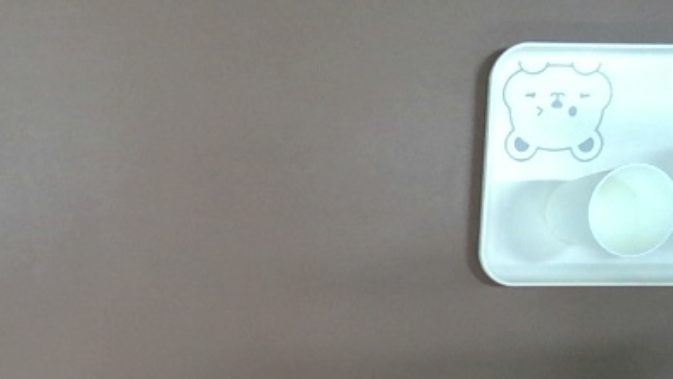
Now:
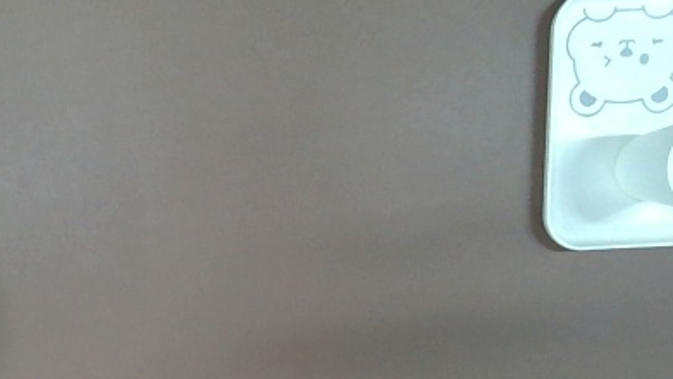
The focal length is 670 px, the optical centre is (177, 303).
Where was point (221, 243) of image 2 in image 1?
[173, 264]
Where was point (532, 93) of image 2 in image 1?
[471, 137]
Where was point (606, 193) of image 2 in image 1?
[537, 234]
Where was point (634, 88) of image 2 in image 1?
[563, 137]
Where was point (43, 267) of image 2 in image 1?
out of view
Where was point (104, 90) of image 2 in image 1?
[65, 110]
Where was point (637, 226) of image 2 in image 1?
[564, 266]
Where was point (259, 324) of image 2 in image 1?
[206, 344]
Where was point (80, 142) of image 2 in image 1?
[39, 158]
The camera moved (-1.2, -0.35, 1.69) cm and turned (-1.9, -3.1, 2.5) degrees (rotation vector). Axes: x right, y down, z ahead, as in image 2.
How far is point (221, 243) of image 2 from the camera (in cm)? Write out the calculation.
Same point in image 1: (173, 264)
Lens distortion: small
Corrected for the turn = (173, 264) rotated by (1.9, 3.1, -2.5) degrees = (207, 241)
Shift in x = 207 − 221 = -14 px
Pixels from centre = 207 − 177 = 30 px
Depth = (focal length × move right − pixels from centre × move ahead) / shift = (670 × (-1.2) − 30 × 1.69) / (-14) = (-804 − 50.7) / (-14) = -854.7 / (-14) = 61.1 cm
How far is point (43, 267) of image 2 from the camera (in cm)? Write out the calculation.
Same point in image 1: out of view, so can't triangulate
Estimated depth ≈ 61.3 cm
